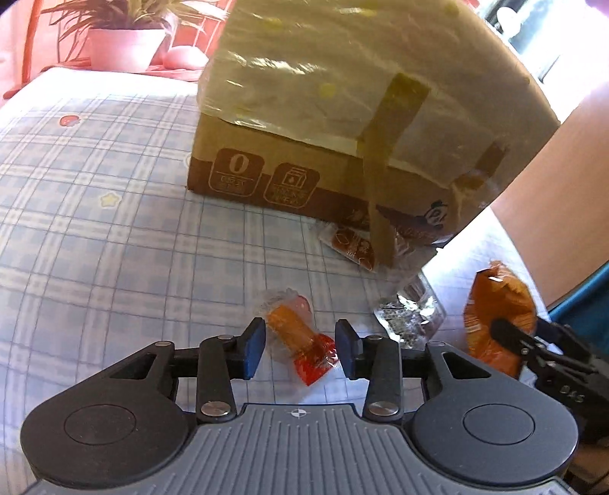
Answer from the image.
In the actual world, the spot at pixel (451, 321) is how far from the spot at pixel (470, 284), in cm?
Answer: 8.7 cm
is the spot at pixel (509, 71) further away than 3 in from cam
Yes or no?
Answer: yes
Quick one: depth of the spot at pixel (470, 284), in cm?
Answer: 31.1 cm
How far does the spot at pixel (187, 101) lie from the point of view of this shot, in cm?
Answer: 29.7 cm
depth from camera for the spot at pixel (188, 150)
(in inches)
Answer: 9.6 in
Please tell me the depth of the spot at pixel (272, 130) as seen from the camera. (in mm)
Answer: 171 mm
